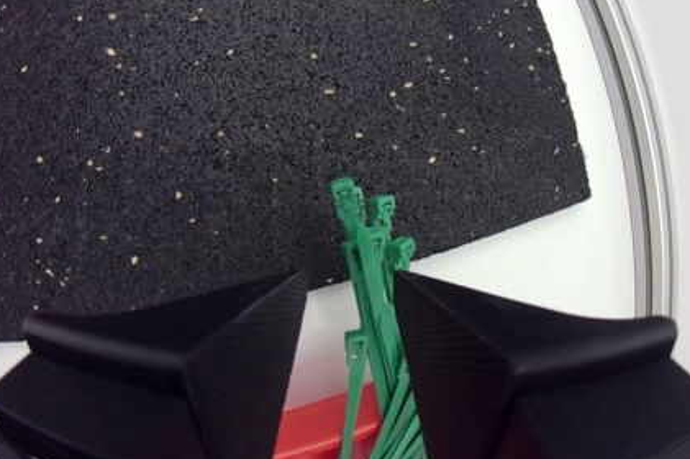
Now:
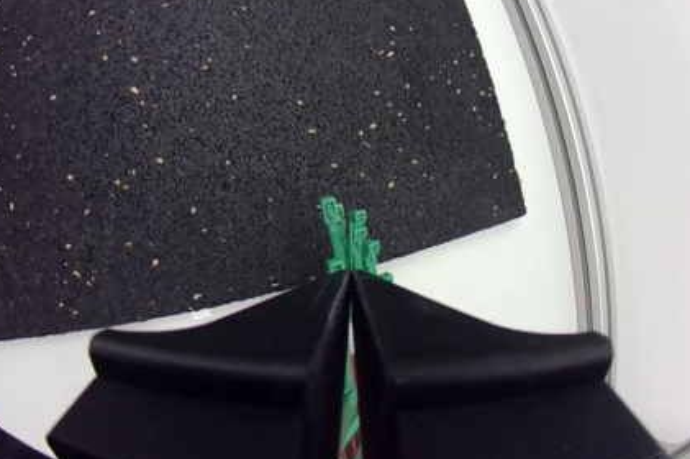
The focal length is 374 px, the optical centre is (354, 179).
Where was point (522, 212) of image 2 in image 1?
[586, 195]
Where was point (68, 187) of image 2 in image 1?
[37, 171]
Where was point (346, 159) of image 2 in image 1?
[374, 127]
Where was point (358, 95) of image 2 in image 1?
[388, 47]
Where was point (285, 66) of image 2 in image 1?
[296, 12]
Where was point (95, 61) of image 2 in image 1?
[69, 23]
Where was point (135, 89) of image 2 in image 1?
[111, 50]
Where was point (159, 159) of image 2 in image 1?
[138, 133]
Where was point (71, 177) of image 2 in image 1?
[40, 160]
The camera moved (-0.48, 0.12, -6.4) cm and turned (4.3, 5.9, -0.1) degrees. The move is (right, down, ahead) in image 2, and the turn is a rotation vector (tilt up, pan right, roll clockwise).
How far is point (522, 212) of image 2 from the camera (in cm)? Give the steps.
Match in image 1: (586, 195)
Lens distortion: too large to triangulate
Estimated depth ≈ 34.5 cm
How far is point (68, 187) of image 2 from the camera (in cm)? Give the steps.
Match in image 1: (37, 171)
Lens distortion: too large to triangulate
Estimated depth ≈ 21.1 cm
